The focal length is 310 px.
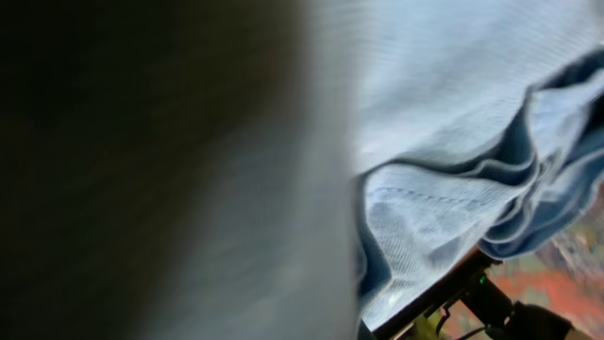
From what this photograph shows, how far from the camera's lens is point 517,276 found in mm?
1012

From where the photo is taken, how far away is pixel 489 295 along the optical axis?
1.684 ft

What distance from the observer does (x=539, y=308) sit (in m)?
0.480

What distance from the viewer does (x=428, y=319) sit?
1.704ft

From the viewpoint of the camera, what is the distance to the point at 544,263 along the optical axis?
0.961 meters

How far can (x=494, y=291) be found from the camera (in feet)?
1.696

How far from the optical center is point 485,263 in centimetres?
55.0

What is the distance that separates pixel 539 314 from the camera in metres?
0.466

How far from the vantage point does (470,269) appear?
531 millimetres
